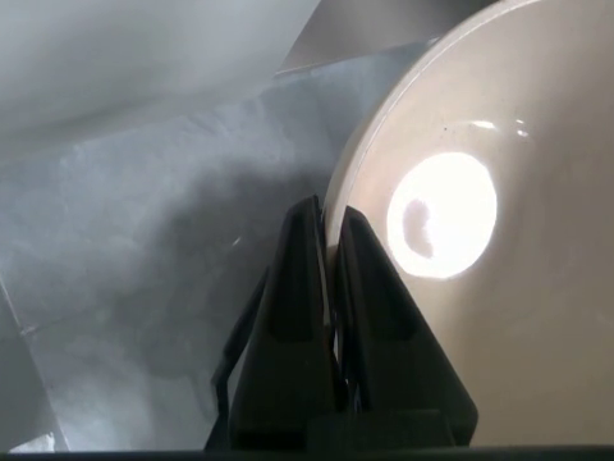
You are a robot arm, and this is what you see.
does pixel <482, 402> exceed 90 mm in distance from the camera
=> yep
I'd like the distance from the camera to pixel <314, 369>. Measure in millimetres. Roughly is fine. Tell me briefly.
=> It's about 73 mm away.
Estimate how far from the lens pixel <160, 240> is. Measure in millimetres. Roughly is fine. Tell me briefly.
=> 617 mm from the camera.
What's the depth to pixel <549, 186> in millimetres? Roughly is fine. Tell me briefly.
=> Roughly 170 mm from the viewpoint.
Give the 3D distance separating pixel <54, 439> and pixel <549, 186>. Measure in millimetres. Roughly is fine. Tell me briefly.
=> Just about 668 mm.
